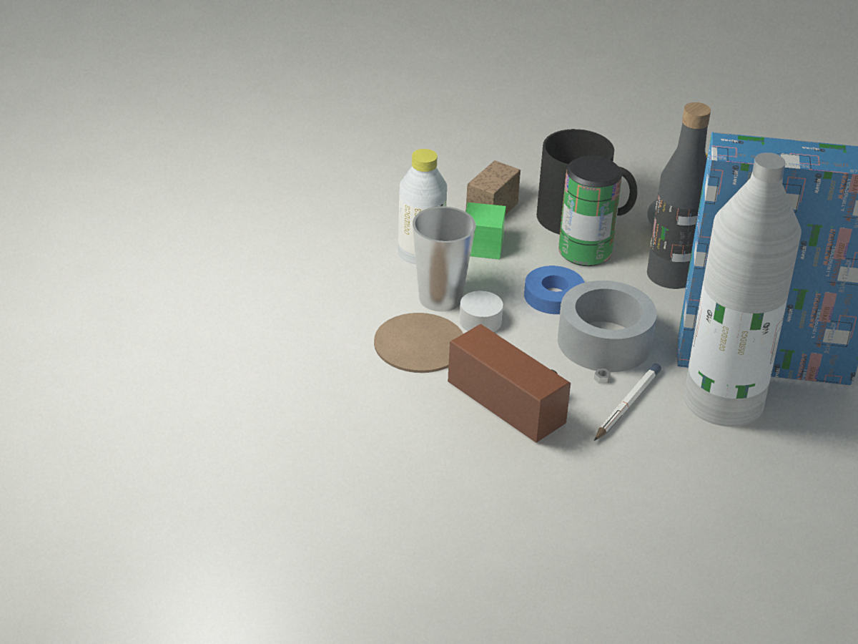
Where along the depth axis is the bottle at column 679, row 202, counting from the camera (meters)? No need to be exact.
Answer:
1.9
Where along the depth axis is pixel column 20, row 74, counting from the camera (meters)? No need to be exact.
Answer:
2.3
Where along the depth axis is pixel column 558, row 162, counting from the camera (meters)? No need to be exact.
Answer:
2.0
Where along the depth axis is the nut at column 602, row 376, counting from the camera (meters)? No need to be exact.
Answer:
1.8
Where along the depth axis is pixel column 796, row 271, counting from the camera (meters)? No need to be exact.
Answer:
1.7
Where along the depth axis is pixel column 460, row 179, counting from the camera (meters)? No need to be exact.
Answer:
2.1
